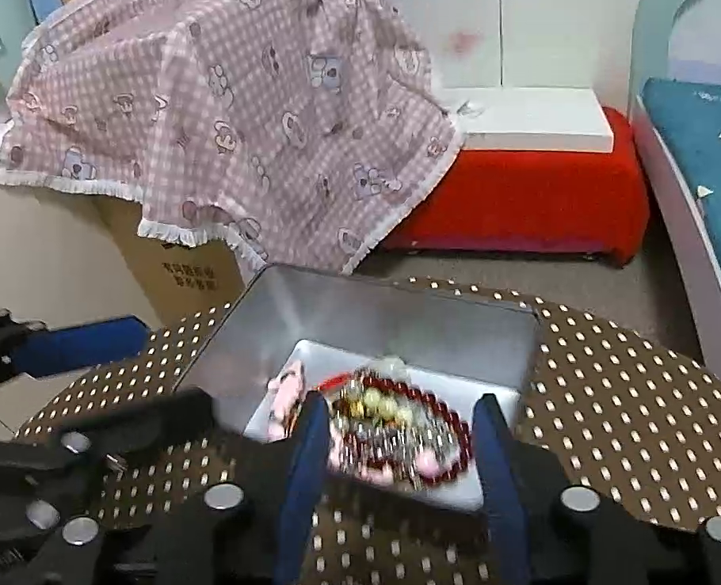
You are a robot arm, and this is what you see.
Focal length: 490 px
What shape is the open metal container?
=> Rectangular
How far away from the viewer does the round brown polka-dot table at (676,442) sit? Give it in cm.
=> 20.2 cm
Is the red bench at (519,196) more remote from the camera than the open silver tin at (319,314)?
=> yes
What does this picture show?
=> An open metal tin holding beaded jewellery sits on a spotted brown table, with black and blue gripper parts in front and a checked cloth and red-covered furniture behind.
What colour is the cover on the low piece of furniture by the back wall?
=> Red
From the camera, how far is the spot at pixel (635,172)? Give it in cm.
=> 99.7 cm
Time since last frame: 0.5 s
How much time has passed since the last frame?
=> 0.5 s have passed since the last frame.
